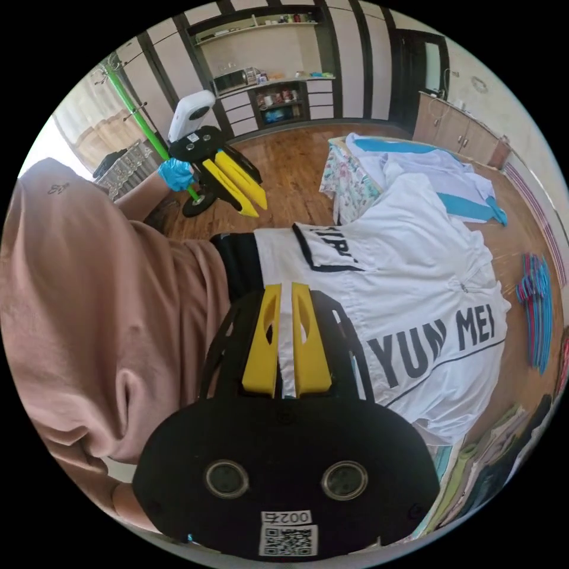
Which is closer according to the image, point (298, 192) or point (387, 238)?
point (387, 238)

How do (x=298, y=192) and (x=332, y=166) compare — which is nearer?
(x=332, y=166)

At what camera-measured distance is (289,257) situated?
316 millimetres

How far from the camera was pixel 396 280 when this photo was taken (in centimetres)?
33.2

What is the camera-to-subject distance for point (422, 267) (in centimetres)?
33.5

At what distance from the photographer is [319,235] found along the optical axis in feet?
1.125

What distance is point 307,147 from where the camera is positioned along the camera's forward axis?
1.752 m

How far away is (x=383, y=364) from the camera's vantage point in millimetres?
257

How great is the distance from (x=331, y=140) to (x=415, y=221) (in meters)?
0.666

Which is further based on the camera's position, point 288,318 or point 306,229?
point 306,229

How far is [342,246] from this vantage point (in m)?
0.343

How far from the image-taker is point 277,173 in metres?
1.593

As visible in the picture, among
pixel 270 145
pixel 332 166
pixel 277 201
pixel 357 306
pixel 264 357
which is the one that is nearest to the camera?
pixel 264 357

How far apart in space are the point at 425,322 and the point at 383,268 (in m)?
0.159

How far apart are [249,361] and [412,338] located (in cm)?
35.6

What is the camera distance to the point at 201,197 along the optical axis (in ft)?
5.302

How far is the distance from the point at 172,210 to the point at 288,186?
154.5 centimetres

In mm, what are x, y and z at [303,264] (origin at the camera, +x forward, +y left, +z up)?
(316, -31, 45)

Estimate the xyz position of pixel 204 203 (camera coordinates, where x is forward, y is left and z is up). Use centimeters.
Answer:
(157.3, 92.9, 94.5)

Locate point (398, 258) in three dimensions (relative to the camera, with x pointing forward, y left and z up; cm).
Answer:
(35.8, -27.8, 7.5)

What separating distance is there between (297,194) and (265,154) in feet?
3.623

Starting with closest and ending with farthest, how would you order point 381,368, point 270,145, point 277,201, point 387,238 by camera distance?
point 381,368
point 387,238
point 277,201
point 270,145

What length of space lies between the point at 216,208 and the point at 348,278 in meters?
1.689
